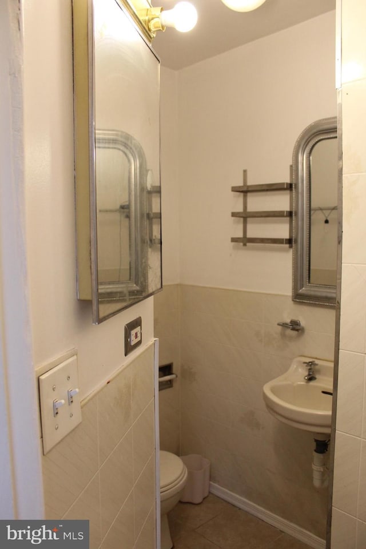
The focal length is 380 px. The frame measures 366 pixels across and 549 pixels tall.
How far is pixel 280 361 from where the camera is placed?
2041 mm

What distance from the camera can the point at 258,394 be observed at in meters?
2.15

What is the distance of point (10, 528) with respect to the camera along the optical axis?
2.05 ft

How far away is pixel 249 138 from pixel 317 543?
2.17 metres

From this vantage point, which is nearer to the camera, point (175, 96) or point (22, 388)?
point (22, 388)

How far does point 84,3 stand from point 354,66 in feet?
2.66

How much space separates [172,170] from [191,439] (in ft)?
5.80

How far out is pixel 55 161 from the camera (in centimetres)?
67

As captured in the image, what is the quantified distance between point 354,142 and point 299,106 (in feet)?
2.88

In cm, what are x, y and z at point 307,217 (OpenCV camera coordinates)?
(62, -28, 188)

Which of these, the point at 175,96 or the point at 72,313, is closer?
the point at 72,313

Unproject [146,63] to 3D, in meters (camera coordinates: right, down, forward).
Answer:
(-0.10, -0.58, 1.05)

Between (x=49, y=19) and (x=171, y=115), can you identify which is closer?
(x=49, y=19)

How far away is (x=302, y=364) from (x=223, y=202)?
1.02 m

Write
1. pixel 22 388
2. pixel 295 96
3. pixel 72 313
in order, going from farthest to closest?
1. pixel 295 96
2. pixel 72 313
3. pixel 22 388

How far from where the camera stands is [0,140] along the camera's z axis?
55cm

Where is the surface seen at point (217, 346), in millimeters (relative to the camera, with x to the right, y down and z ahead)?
(212, 444, 2320)

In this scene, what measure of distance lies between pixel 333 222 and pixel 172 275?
1.05 meters

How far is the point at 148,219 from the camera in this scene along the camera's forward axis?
108 centimetres

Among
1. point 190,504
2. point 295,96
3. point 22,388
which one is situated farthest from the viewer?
point 190,504

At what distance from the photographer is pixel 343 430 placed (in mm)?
1220

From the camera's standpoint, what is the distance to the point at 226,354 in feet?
7.47

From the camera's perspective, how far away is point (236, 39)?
2025 mm
